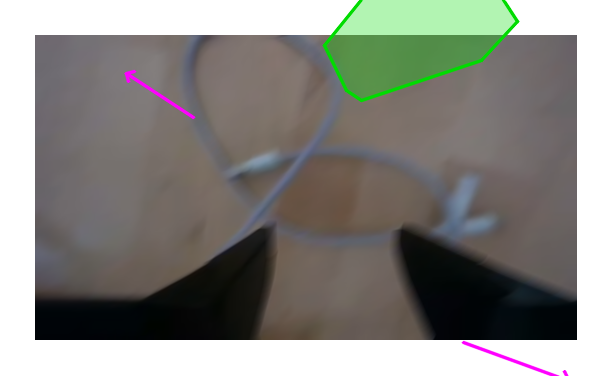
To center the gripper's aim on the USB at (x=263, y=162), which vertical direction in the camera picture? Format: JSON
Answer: {"estimate": "up"}
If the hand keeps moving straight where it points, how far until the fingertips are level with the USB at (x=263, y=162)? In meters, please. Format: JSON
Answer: {"estimate_m": 0.058}
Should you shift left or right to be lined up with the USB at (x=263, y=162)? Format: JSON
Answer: {"estimate": "left"}
